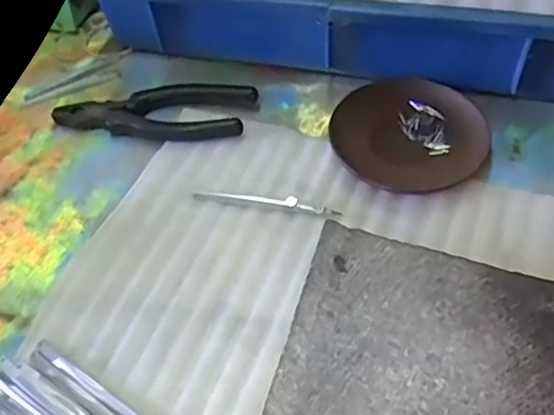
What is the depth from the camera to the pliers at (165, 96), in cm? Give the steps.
Edge pixels: (57, 107), (256, 107)
Real size across the line of sight ≈ 16.3 cm
Apparent size = 256 - 57 = 199 px
Focal length ≈ 590 px
Depth = focal length * real size / apparent size = 590 * 16.3 / 199 = 48.3 cm
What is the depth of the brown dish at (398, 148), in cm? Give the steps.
Edge pixels: (329, 135), (490, 135)
Real size across the line of sight ≈ 12.4 cm
Apparent size = 490 - 329 = 161 px
Depth = focal length * real size / apparent size = 590 * 12.4 / 161 = 45.4 cm
